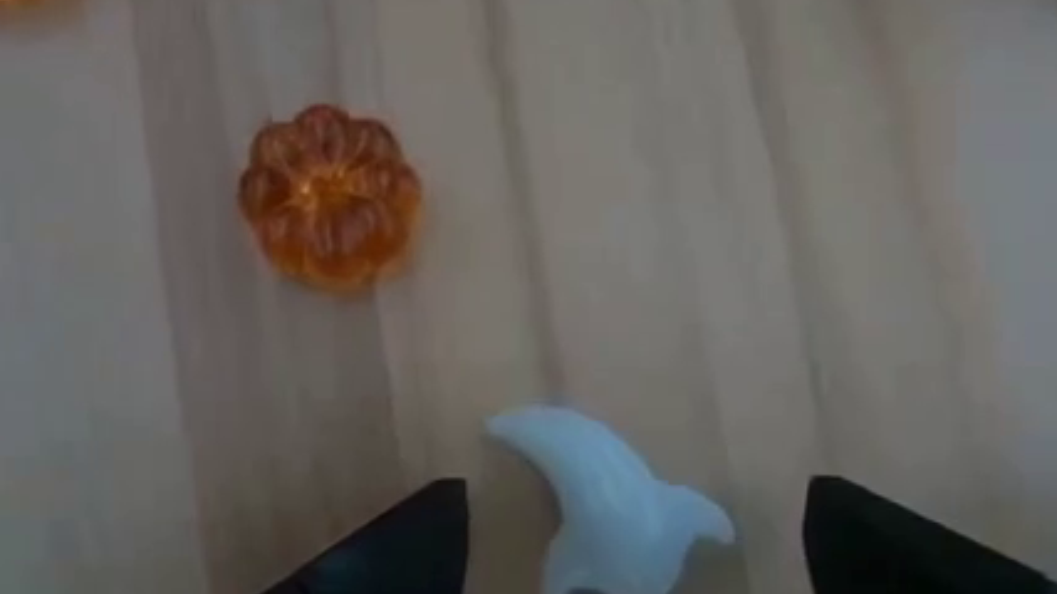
Q: Suppose I flip the picture like a mirror. Where does the orange pumpkin land relative to the white ghost: right or left?
A: left
B: right
A: B
Q: If the photo were rotated 180 degrees, which side of the white ghost would the orange pumpkin be on, left or right?
A: right
B: left
A: A
